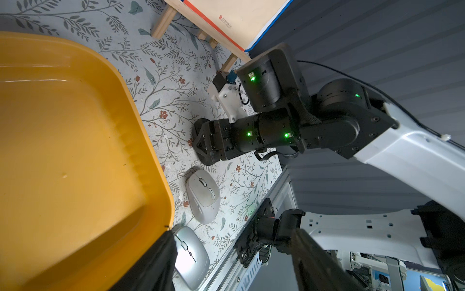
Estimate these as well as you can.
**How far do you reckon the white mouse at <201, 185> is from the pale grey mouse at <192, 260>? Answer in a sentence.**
The 3D distance between the white mouse at <201, 185> and the pale grey mouse at <192, 260> comes to 4.7in.

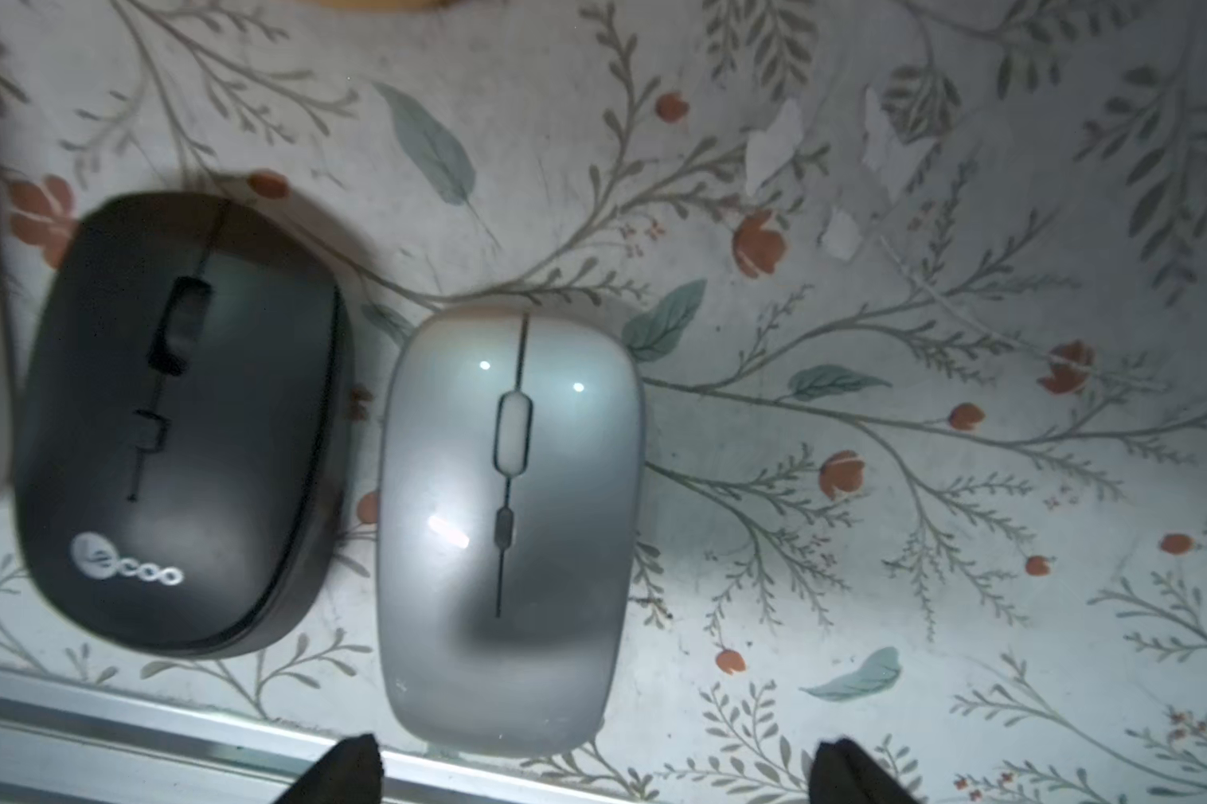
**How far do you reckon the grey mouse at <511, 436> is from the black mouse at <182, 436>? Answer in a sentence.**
The 3D distance between the grey mouse at <511, 436> and the black mouse at <182, 436> comes to 2.6in.

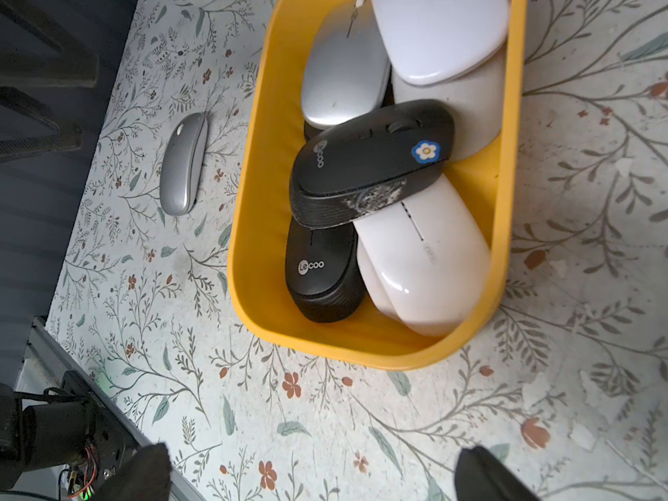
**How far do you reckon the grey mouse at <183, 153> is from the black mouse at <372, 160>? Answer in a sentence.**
The 3D distance between the grey mouse at <183, 153> and the black mouse at <372, 160> comes to 10.7in.

